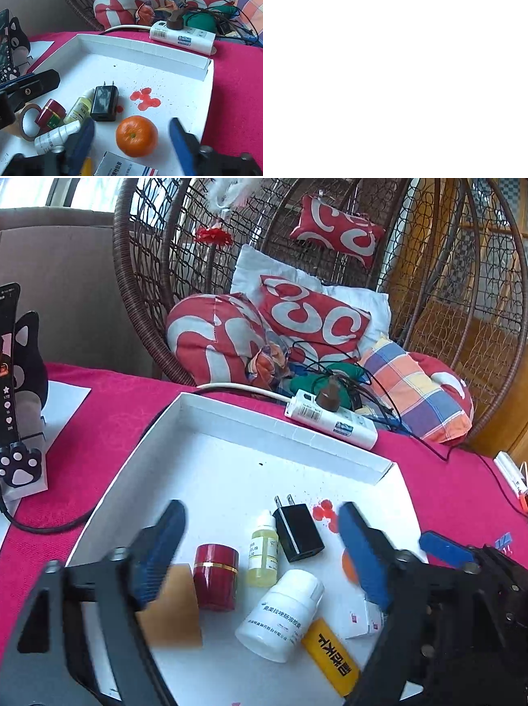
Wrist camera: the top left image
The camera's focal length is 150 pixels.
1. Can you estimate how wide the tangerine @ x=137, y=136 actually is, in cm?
Around 4 cm across.
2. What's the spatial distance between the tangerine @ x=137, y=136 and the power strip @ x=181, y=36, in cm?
They're about 18 cm apart.
